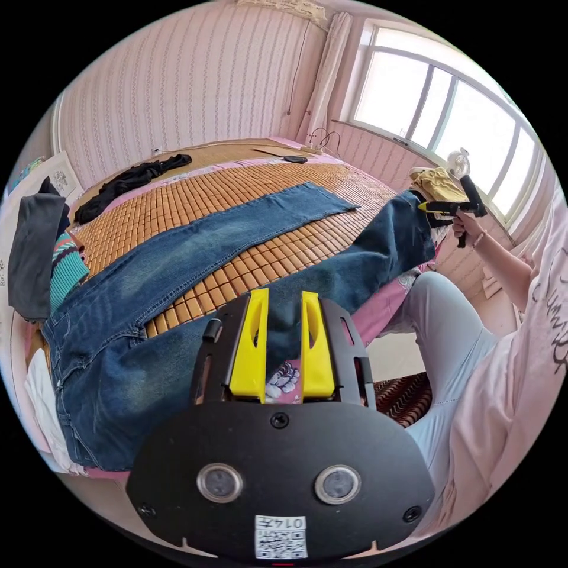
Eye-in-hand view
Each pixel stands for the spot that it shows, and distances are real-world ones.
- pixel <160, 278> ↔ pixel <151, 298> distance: 57 millimetres
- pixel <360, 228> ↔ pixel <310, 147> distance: 1410 millimetres
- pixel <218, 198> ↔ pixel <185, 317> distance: 522 millimetres
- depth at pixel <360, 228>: 615 millimetres
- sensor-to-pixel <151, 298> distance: 312 millimetres
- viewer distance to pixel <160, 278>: 342 millimetres
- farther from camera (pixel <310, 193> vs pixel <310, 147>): pixel <310, 147>
